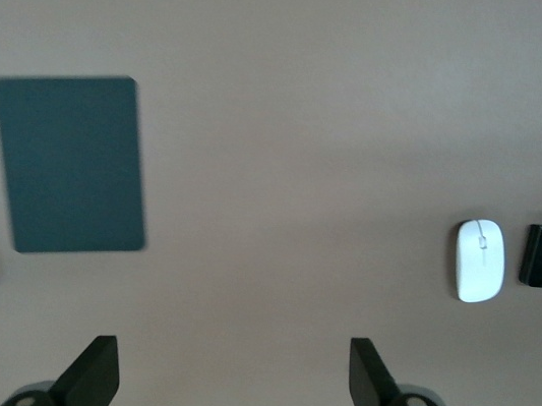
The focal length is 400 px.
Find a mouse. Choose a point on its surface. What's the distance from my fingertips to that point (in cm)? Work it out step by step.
Where the fingertips would meet: at (233, 359), depth ≈ 16.4 cm
Mouse: at (480, 241), depth ≈ 49.3 cm
Forward = object depth - fingertip depth = 49.3 - 16.4 = 32.9 cm
Right of the fingertips ≈ 29.0 cm
Down from the fingertips ≈ -2.2 cm
Total distance = sqrt(forward^2 + right^2 + down^2) = sqrt(32.9^2 + 29.0^2 + (-2.2)^2) = 43.9 cm
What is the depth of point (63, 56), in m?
0.44
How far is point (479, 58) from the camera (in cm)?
47.1
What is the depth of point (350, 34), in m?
0.46
